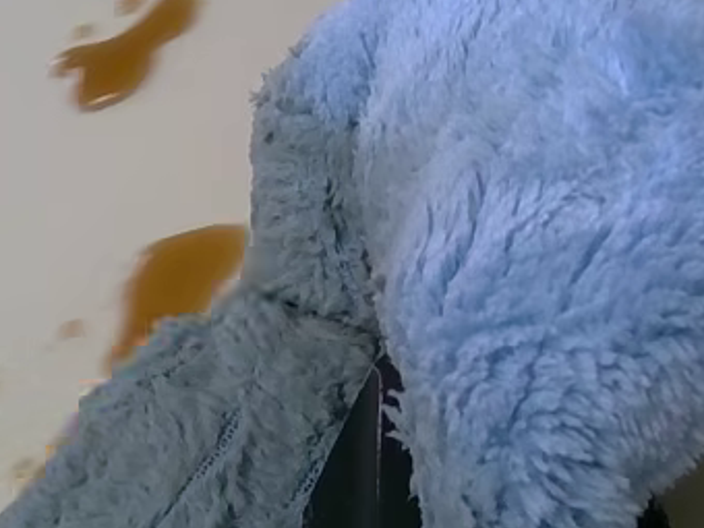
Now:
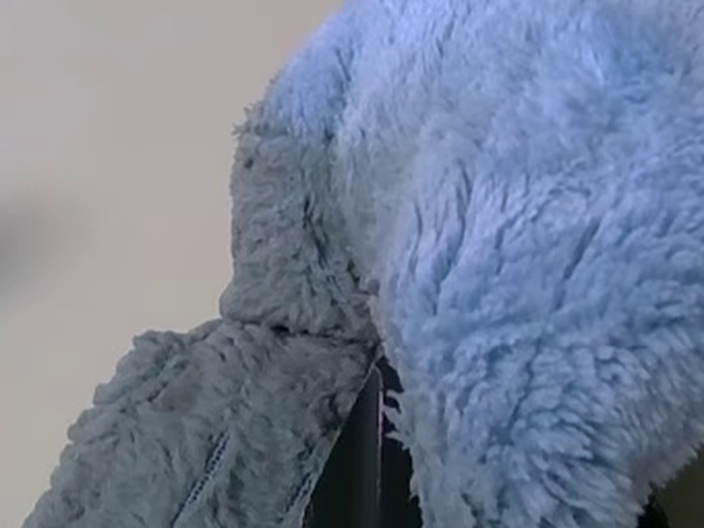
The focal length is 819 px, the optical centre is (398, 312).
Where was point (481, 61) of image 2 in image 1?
moved
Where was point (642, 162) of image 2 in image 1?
moved
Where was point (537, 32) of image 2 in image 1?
moved
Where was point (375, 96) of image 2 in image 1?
moved
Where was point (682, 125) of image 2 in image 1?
moved
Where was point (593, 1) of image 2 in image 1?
moved
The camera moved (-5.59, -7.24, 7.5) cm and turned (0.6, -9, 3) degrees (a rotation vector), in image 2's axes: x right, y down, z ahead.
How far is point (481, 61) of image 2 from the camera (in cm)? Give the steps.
Match in image 1: it moved, so can't triangulate
Estimated depth: about 9.1 cm
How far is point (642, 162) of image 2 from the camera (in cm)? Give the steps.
Match in image 1: it moved, so can't triangulate
Estimated depth: about 8.0 cm
